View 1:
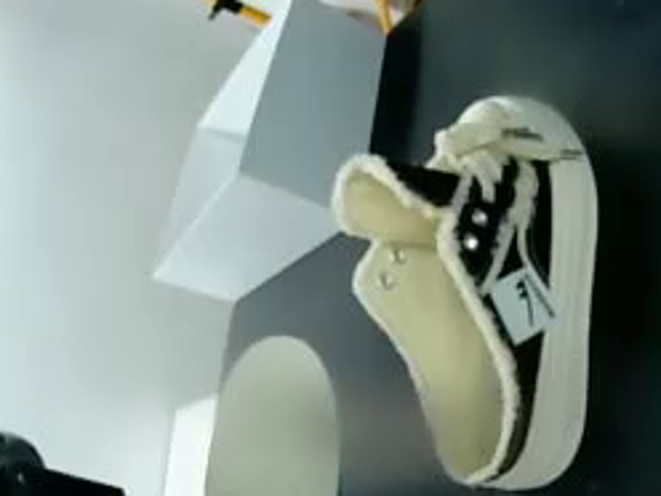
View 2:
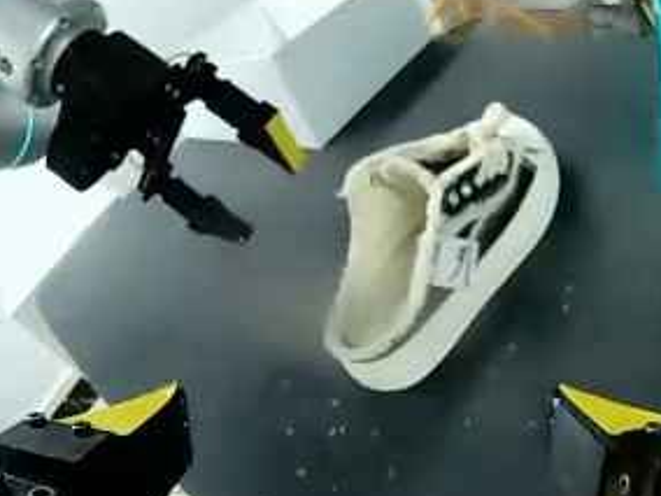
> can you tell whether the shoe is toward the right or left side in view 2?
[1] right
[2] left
1
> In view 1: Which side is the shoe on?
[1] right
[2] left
1
